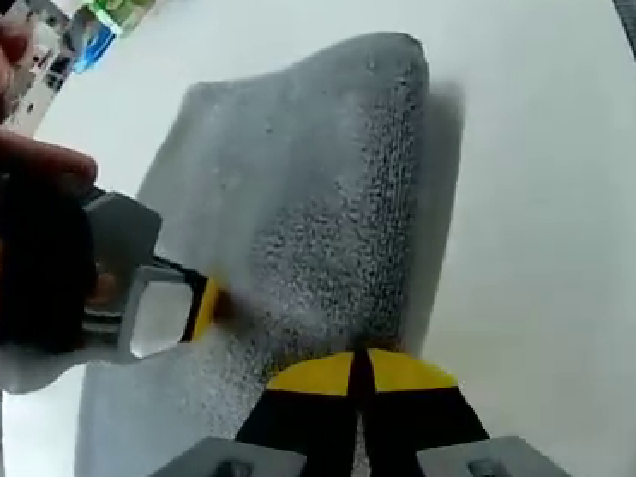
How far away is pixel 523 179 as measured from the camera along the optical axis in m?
0.125

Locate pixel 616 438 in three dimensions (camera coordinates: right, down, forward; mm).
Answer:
(94, 74, 77)

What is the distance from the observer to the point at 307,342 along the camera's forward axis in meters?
0.128

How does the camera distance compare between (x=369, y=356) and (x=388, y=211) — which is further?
(x=388, y=211)

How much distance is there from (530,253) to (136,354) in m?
0.130

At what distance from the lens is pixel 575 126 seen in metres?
0.118

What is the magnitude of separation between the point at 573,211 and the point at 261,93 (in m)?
0.160

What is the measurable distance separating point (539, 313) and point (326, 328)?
0.075 metres

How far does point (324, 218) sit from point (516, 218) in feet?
0.242

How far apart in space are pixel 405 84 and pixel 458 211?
56 mm

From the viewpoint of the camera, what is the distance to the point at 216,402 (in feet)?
0.430

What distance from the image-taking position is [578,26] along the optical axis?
5.01 inches

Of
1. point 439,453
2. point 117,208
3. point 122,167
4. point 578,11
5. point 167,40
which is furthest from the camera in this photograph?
point 167,40

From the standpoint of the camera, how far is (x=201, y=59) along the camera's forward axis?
302 millimetres

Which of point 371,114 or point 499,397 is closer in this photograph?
point 499,397

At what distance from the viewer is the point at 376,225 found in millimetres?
130

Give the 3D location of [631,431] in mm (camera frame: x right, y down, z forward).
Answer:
(100, 72, 75)

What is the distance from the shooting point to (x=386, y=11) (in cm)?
19.9

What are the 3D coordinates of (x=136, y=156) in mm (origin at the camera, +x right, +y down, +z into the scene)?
(-168, -67, 296)

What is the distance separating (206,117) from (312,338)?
142 millimetres

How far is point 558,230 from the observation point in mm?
112

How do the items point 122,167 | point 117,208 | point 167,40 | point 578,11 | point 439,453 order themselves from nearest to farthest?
point 439,453 → point 117,208 → point 578,11 → point 122,167 → point 167,40

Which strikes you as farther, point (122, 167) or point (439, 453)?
point (122, 167)
